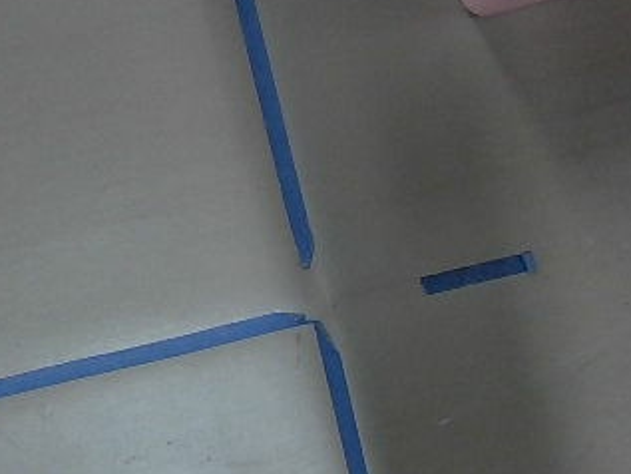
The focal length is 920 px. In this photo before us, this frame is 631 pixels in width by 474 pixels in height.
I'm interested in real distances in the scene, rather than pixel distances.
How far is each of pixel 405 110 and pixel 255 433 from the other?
0.621 ft

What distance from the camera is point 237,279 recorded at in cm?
48.9

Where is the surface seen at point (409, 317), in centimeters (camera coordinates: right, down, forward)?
(5.0, 4.3, 49.1)

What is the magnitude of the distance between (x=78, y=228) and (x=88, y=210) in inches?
0.43

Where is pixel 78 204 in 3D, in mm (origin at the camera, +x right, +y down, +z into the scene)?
(-125, -17, 487)

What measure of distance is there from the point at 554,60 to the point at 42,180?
10.81 inches

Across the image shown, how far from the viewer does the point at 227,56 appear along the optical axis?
0.486 metres

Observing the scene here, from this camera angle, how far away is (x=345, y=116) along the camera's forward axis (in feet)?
1.599

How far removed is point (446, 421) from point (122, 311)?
18.4cm

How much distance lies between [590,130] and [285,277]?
177mm

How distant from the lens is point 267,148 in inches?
19.19

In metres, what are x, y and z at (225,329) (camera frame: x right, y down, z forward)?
(-0.048, 0.050, 0.490)

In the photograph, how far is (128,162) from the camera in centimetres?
48.7

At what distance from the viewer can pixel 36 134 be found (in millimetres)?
486

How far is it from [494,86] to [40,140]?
239mm

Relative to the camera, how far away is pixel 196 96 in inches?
19.14

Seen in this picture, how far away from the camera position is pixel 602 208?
49.0 cm

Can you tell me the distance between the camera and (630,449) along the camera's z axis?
49.4 cm
